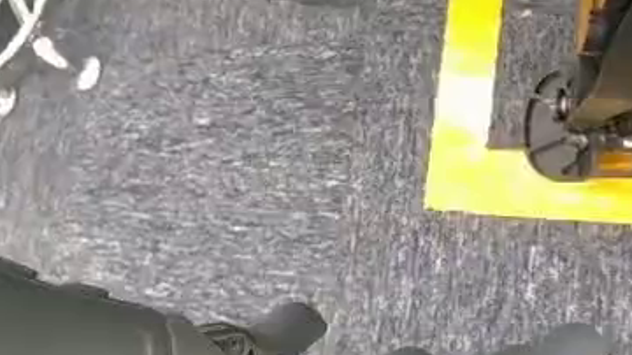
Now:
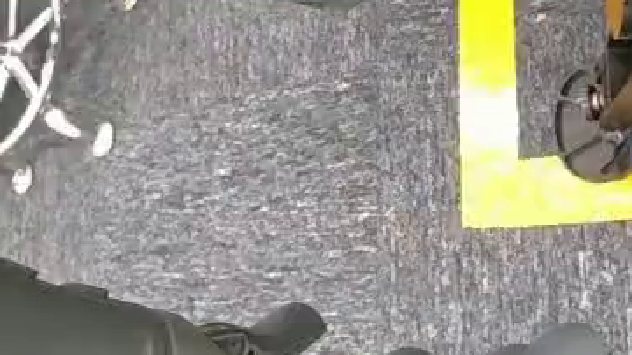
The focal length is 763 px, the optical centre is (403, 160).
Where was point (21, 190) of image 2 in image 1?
[3, 112]
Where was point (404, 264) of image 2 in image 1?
[364, 235]
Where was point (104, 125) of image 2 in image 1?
[91, 59]
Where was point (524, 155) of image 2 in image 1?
[492, 145]
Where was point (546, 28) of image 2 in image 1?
[530, 25]
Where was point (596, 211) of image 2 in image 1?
[552, 209]
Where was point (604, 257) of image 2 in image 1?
[554, 254]
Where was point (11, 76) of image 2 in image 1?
out of view
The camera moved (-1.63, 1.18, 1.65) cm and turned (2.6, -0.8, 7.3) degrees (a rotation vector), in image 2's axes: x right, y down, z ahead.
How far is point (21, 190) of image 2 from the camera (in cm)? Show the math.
Same point in image 1: (3, 112)
Lens distortion: small
Without the rotation = (3, 112) rotated by (-2.6, 0.8, -7.3) degrees = (16, 197)
Parallax in y = 197 - 190 = 7 px, too small to triangulate
Depth: about 113.7 cm
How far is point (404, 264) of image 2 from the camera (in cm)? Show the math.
Same point in image 1: (364, 235)
Lens distortion: small
Without the rotation = (364, 235) rotated by (-2.6, 0.8, -7.3) degrees = (387, 274)
Parallax in x = 387 - 404 = -17 px
Pixels from centre = 387 - 403 = -16 px
Depth = (focal length * move right - pixels from centre * move ahead) / parallax = (763 * (-1.63) - (-16) * 1.65) / (-17) = (-1243.69 - (-26.4)) / (-17) = -1217.29 / (-17) = 71.6 cm
